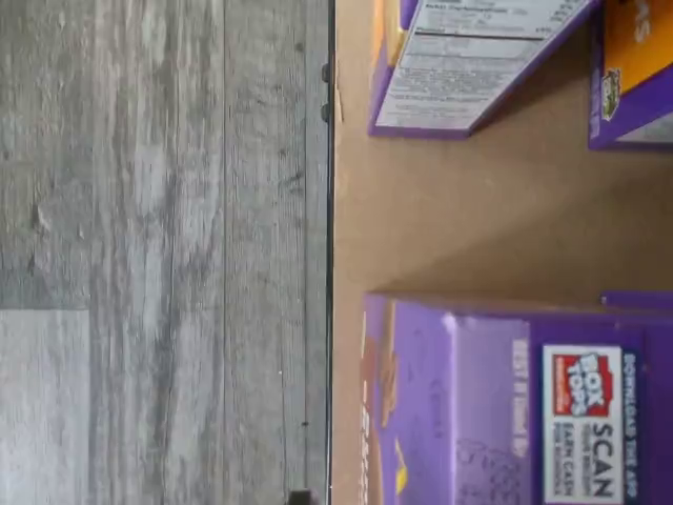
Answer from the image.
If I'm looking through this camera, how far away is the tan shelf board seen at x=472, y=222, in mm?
About 306 millimeters.
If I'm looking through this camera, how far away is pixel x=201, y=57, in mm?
About 371 millimeters.
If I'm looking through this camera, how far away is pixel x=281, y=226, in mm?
About 371 millimeters.
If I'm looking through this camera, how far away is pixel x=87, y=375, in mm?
About 364 millimeters.
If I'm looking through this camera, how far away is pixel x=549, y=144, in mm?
About 307 millimeters.
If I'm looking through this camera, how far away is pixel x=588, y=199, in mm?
About 307 millimeters.
